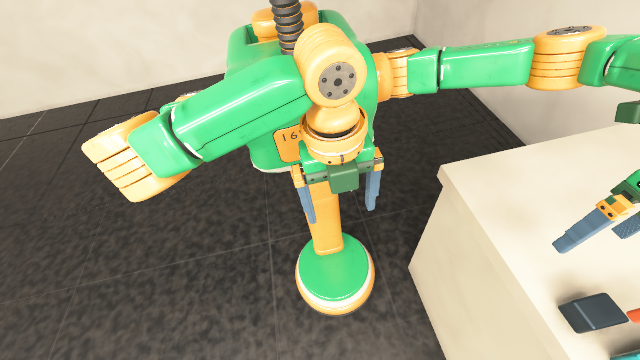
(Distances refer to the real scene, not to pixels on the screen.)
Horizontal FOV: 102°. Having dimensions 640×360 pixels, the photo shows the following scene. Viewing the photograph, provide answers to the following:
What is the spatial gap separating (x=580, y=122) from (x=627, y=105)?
1.664m

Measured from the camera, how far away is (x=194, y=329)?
1.362m

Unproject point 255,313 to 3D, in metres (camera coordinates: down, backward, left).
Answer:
(0.707, -1.378, 0.341)

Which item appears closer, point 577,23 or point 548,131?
point 577,23

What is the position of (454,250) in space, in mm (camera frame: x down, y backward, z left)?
(236, -872, -451)

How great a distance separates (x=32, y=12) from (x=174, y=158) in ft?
11.476

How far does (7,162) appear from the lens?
2424 mm

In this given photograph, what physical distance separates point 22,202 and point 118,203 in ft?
2.844

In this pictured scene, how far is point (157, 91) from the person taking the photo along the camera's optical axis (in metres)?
2.927

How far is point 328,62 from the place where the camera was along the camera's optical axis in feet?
0.624

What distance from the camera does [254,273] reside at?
1.512m

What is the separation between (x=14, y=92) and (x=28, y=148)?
76.9cm

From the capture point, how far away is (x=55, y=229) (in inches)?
73.76

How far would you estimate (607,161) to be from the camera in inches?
27.64

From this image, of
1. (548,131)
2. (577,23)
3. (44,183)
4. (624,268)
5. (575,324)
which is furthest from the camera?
(44,183)

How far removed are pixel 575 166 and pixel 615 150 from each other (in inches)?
5.39

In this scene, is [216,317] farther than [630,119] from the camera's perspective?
Yes

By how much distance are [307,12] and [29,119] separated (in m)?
3.973

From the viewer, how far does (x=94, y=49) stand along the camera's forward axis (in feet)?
8.510

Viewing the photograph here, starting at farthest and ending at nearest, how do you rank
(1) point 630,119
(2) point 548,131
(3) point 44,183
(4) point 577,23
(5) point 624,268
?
1. (3) point 44,183
2. (2) point 548,131
3. (4) point 577,23
4. (5) point 624,268
5. (1) point 630,119

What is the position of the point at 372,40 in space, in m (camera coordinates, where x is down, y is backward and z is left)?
(-1.643, -3.066, -0.618)

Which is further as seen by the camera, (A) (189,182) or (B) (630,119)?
(A) (189,182)

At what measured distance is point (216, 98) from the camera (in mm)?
208
